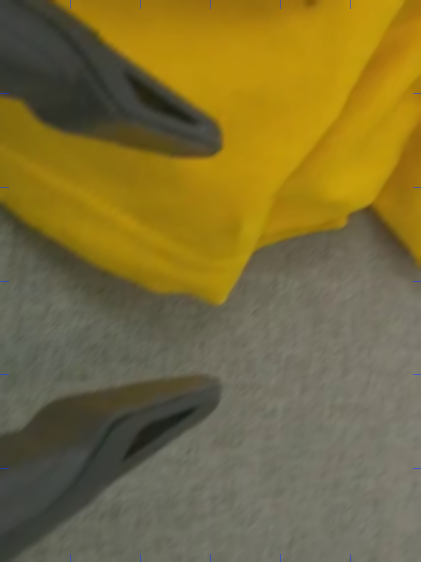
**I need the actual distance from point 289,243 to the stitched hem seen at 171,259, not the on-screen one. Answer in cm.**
roughly 6.0 centimetres

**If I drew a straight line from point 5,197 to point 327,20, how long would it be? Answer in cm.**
Roughly 9.2 centimetres.

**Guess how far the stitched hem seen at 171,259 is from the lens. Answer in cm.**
Somewhere near 15.5 centimetres.

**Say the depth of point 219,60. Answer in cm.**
Looks like 13.6 centimetres.

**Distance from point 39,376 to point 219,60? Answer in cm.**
~9.6 centimetres

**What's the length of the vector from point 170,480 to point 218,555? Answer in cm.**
Best guess: 3.1 centimetres.

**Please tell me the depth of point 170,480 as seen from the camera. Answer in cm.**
It's roughly 17.9 centimetres from the lens.

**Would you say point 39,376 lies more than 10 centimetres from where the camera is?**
Yes.

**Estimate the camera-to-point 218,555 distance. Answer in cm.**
About 18.5 centimetres.

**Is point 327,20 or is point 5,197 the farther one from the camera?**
The more distant is point 5,197.

